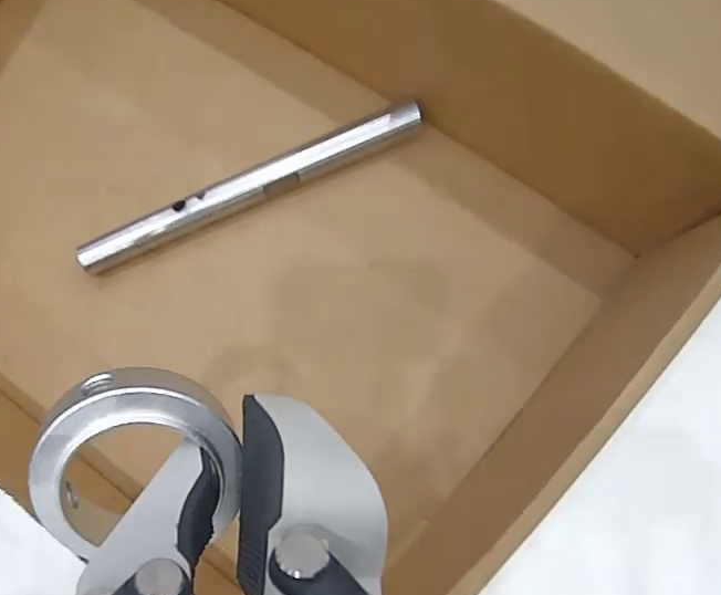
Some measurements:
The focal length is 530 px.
What's the z-distance of the spot at (491, 522) from the camera? Answer in a sentence.
I'd say 6.8 inches.
What's the z-distance of the spot at (367, 250) from the camera? Answer in a sentence.
I'd say 9.4 inches.
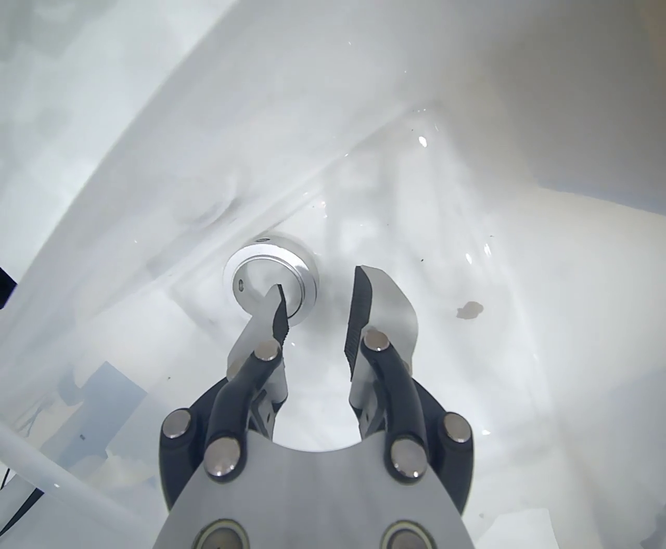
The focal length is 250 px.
What's the z-distance of the spot at (415, 54) from the camera? Answer in a sentence.
I'd say 3.9 inches.
What's the z-distance of the spot at (183, 301) from the camera? Answer in a sentence.
I'd say 6.4 inches.
